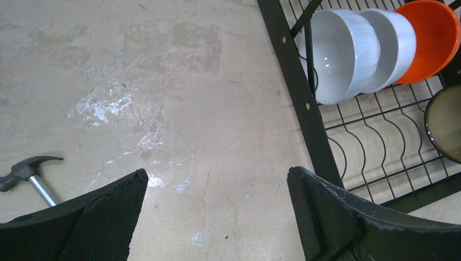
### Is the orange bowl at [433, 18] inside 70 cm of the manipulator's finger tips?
Yes

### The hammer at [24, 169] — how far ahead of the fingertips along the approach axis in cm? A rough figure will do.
6 cm

